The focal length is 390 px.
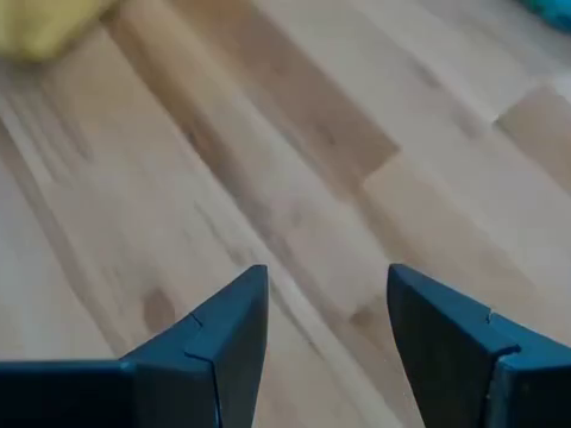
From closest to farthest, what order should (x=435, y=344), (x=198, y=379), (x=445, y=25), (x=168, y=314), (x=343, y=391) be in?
(x=198, y=379) < (x=435, y=344) < (x=343, y=391) < (x=168, y=314) < (x=445, y=25)

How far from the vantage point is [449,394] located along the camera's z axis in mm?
72

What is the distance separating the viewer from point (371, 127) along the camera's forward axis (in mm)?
209

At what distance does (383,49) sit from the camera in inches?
8.69

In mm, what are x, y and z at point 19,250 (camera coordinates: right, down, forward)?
(-151, 21, 222)

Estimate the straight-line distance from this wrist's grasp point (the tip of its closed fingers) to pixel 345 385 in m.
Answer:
0.092

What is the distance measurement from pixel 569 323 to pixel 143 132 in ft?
0.793

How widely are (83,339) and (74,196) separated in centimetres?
8.1

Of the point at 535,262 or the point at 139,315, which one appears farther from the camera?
the point at 139,315

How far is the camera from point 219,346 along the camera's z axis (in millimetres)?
62

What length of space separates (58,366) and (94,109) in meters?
0.240

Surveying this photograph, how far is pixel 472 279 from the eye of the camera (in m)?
0.180

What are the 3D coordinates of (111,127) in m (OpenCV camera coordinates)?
(-0.105, -0.052, 0.235)

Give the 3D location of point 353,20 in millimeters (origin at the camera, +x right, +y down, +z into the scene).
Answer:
(41, -116, 229)

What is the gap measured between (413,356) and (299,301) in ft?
0.347

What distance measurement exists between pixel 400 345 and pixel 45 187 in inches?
8.79

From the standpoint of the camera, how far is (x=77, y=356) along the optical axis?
0.200 m

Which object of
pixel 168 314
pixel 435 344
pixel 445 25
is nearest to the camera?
pixel 435 344

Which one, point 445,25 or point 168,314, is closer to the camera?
point 168,314

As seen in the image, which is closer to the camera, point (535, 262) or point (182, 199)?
point (535, 262)

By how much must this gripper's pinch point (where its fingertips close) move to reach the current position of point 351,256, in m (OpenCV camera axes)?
(0.019, 0.002, 0.083)

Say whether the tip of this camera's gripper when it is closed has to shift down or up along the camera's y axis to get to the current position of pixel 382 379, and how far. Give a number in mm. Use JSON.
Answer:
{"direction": "down", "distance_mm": 57}

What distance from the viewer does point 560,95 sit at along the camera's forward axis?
0.646 feet

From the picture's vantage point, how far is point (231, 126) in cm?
22.2

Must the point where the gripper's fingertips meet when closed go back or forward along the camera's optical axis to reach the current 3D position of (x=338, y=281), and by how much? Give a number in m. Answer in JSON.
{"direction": "forward", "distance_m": 0.081}

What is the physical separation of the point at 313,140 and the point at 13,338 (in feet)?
0.634

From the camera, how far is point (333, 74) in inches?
8.72
